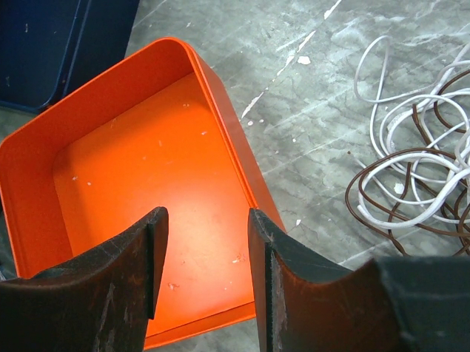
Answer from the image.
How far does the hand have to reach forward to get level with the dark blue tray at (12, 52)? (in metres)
Around 0.239 metres.
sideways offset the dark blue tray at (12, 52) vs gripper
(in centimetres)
21.8 centimetres to the left.
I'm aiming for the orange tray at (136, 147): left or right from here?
Left.
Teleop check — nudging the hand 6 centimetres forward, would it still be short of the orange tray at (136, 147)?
Yes.
